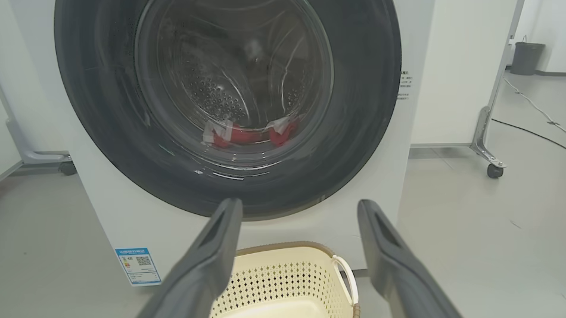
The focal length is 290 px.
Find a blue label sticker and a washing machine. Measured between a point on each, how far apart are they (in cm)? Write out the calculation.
Blue label sticker: pixel (136, 261), depth ≈ 59.9 cm
Washing machine: pixel (229, 59), depth ≈ 51.2 cm
Offset across the image ≈ 43.9 cm
Depth offset = 59.9 - 51.2 = 8.7 cm
Total distance = √(offset across the image² + depth offset²) = √(43.9² + 8.7²) = 44.8 cm
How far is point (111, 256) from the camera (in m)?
0.76
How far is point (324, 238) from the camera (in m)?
0.61
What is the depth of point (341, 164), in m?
0.49
